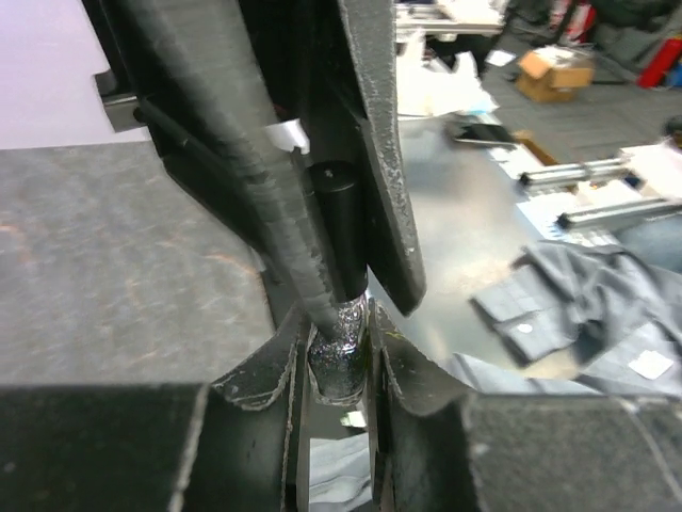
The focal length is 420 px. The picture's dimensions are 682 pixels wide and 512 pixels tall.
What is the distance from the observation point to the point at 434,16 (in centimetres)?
127.6

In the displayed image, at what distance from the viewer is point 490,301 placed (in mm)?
565

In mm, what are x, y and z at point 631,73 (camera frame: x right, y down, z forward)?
(2382, -1544, 3464)

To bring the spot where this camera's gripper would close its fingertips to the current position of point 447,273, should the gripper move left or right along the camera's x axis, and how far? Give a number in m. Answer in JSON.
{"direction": "right", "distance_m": 0.145}

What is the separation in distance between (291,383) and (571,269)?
0.621 meters

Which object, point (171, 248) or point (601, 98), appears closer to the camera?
point (171, 248)

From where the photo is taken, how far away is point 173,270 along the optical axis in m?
0.535

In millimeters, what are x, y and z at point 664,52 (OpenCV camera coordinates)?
(2484, -1601, 3242)

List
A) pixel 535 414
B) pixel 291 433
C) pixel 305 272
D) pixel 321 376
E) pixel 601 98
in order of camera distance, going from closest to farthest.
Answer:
pixel 535 414
pixel 291 433
pixel 305 272
pixel 321 376
pixel 601 98

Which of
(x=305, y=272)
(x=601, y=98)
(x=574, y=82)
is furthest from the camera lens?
(x=601, y=98)

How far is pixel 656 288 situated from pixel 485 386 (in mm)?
351

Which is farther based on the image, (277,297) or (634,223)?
(634,223)

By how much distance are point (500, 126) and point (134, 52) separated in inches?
36.22

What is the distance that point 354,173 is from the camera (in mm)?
101

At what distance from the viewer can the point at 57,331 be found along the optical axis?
458 millimetres

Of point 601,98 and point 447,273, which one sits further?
point 601,98

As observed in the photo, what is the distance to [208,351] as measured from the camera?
1.541 ft

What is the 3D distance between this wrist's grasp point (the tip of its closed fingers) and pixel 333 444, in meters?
0.292

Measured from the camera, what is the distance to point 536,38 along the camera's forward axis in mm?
3711

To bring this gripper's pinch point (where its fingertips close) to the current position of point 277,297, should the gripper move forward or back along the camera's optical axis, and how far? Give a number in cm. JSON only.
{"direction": "forward", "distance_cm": 38.4}

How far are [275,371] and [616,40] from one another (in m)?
4.491

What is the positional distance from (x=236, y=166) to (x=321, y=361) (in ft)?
0.190

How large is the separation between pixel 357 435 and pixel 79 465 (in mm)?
436

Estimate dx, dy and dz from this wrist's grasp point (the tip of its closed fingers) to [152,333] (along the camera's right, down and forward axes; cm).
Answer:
(-22.0, 6.8, 32.5)

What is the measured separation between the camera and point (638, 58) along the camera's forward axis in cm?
339.9

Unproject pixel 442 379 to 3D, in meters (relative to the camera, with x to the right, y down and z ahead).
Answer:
(0.019, 0.024, 0.081)

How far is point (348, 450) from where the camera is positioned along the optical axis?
37.9 centimetres
